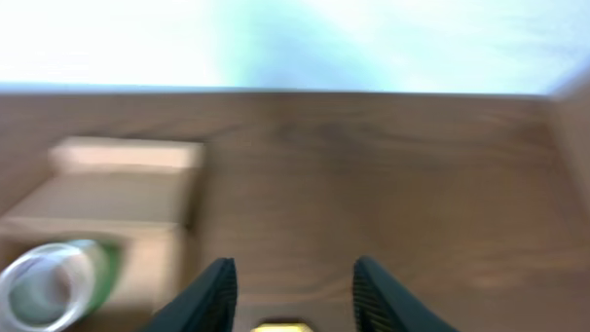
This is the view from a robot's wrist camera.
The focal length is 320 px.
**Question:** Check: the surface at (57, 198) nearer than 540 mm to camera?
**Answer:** Yes

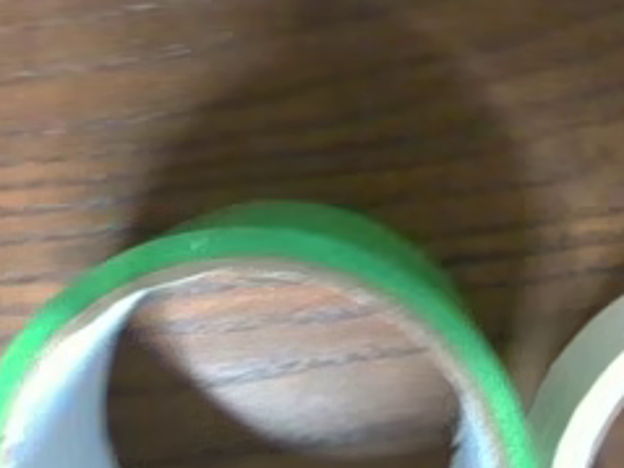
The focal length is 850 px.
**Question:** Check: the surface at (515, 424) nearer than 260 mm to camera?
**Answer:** Yes

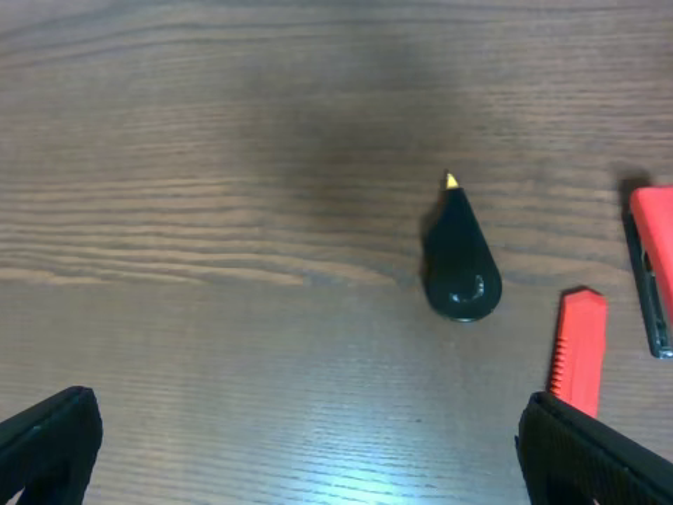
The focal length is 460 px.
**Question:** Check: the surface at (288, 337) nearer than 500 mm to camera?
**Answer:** Yes

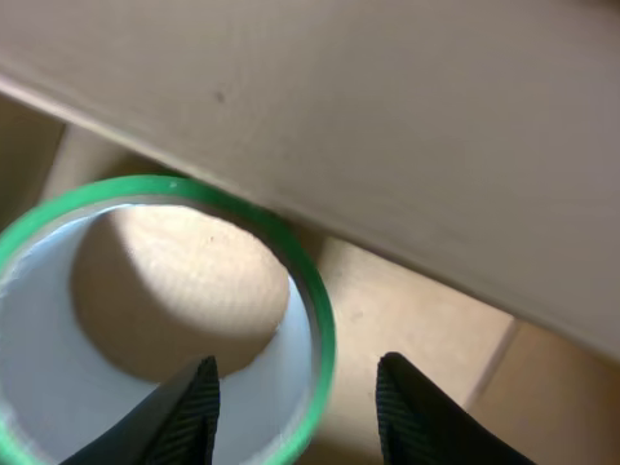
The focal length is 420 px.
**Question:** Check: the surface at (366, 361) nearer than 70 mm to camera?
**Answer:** No

